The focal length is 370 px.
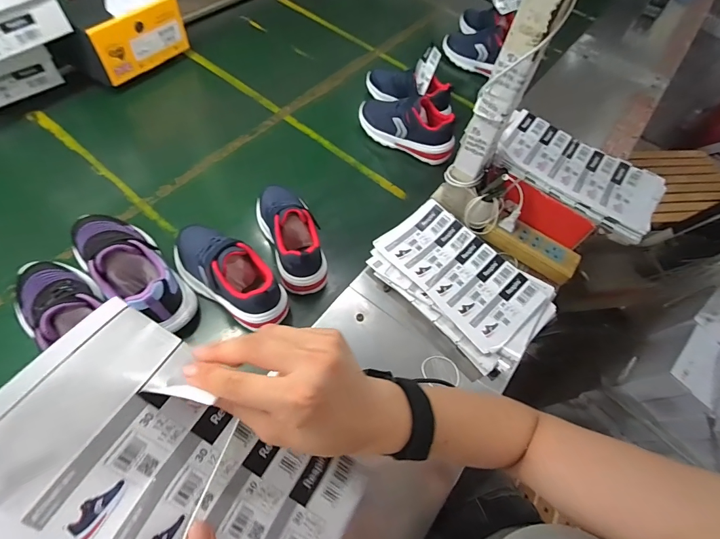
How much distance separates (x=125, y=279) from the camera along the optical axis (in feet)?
1.63

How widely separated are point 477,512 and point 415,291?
286mm

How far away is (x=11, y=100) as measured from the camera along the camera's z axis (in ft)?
2.28

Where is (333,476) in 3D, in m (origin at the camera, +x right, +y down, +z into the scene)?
(-0.020, 0.162, 0.286)

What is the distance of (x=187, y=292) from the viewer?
53.1 centimetres

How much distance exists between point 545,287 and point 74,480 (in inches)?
22.54

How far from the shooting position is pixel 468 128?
1.764ft

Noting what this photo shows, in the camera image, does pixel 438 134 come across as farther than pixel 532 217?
Yes

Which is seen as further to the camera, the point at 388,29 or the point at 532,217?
the point at 388,29

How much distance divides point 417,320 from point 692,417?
0.67 meters

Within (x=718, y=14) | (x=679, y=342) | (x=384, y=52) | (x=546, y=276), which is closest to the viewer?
(x=546, y=276)

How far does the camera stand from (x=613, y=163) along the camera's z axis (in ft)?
1.99

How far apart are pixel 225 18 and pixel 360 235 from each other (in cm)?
71.6

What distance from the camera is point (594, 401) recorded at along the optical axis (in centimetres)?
94.3

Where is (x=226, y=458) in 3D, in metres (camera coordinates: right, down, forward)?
(-0.091, 0.129, 0.251)

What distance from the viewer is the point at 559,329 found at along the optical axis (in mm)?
1239

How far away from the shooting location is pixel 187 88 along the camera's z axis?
35.49 inches

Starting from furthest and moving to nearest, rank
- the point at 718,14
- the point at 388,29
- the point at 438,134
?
the point at 718,14 → the point at 388,29 → the point at 438,134

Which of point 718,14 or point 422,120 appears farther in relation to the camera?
point 718,14

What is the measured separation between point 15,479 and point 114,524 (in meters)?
0.06

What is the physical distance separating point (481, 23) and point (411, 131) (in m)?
0.50

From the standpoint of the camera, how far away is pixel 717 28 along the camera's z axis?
1662 millimetres

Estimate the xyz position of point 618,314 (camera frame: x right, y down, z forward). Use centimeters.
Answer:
(75.3, 13.3, 107.1)
